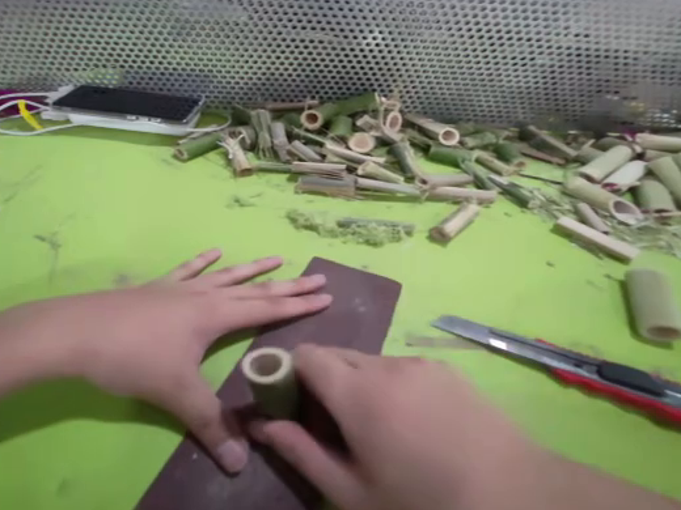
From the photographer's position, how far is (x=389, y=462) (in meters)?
0.207

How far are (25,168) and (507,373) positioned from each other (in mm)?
481

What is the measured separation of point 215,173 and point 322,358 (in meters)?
0.289

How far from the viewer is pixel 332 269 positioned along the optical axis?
0.351 metres

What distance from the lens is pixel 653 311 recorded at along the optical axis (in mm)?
347

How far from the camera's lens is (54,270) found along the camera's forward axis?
0.304 metres

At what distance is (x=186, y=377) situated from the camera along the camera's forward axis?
0.239 meters

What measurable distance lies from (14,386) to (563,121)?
0.742 meters

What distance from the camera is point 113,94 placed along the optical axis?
58.5 cm

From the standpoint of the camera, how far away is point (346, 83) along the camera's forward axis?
0.511 m

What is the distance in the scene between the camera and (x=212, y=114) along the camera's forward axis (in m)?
0.506

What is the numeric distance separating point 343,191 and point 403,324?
0.173m

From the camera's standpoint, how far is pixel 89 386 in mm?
219

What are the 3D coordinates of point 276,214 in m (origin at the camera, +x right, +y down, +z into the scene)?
(-0.061, -0.049, 0.386)

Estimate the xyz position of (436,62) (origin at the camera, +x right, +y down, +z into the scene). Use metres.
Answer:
(0.136, -0.353, 0.536)

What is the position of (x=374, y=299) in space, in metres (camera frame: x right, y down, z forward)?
(0.022, 0.041, 0.337)
